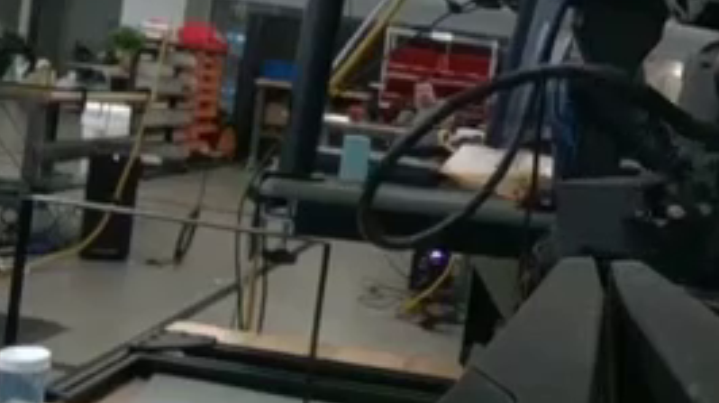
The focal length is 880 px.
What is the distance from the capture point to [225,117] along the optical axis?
4.50 m

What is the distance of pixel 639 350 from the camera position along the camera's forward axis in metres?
0.08

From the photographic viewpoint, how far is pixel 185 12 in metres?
4.97

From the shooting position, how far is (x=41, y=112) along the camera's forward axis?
4.10 meters

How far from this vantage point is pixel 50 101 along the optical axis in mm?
4095
